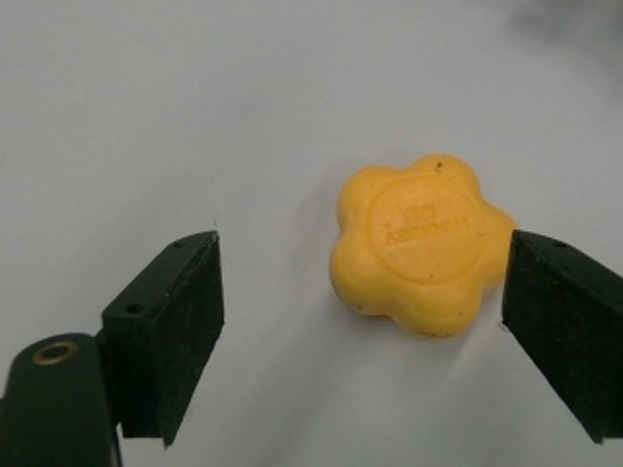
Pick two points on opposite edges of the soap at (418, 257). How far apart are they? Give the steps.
True size ~ 6.1 cm
Edges: (405, 328), (438, 154)
Apparent size = sqrt((438 - 405)**2 + (328 - 154)**2) = 177 px
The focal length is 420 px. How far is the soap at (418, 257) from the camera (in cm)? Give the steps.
Distance from the camera = focal length * true size / apparent size = 420 * 6.1 / 177 = 14.5 cm
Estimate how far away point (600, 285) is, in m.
0.074
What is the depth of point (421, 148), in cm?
18.7
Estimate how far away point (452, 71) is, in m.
0.202
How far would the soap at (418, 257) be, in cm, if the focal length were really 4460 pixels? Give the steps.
Distance from the camera = focal length * true size / apparent size = 4460 * 6.1 / 177 = 153.7 cm
